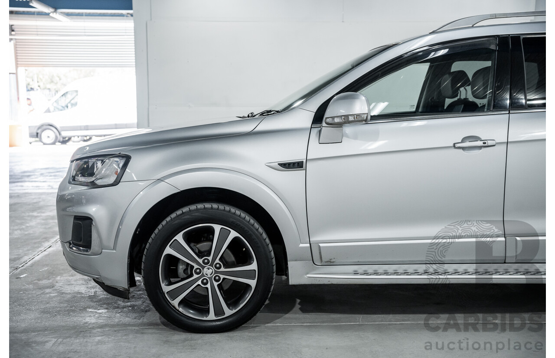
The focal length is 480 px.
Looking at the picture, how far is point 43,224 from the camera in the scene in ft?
17.9

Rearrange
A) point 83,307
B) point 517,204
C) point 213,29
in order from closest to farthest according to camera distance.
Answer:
point 517,204
point 83,307
point 213,29

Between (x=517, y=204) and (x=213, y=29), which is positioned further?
(x=213, y=29)

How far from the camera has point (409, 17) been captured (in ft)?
19.5

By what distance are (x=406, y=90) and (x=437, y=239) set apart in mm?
980

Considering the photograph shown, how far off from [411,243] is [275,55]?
4.04 metres

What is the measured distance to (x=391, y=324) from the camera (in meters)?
2.75

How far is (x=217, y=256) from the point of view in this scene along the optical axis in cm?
252

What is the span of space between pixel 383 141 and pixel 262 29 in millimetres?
3927

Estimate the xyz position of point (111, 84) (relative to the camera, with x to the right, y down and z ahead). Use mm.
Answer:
(-5207, -2946, 14961)

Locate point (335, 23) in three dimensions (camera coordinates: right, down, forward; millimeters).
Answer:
(717, -1924, 5922)

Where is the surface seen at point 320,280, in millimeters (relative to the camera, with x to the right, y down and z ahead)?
(225, 534, 2516)

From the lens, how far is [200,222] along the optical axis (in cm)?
249

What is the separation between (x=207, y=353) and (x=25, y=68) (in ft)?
73.0

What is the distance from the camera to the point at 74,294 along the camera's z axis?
332cm

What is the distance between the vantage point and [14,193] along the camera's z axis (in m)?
7.48

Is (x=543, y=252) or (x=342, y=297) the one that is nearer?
(x=543, y=252)

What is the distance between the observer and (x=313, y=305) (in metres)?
3.07

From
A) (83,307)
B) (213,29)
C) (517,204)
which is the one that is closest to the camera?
(517,204)

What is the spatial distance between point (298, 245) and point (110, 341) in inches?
44.7

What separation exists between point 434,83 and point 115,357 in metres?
2.25

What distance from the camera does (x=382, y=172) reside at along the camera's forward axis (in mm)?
2424
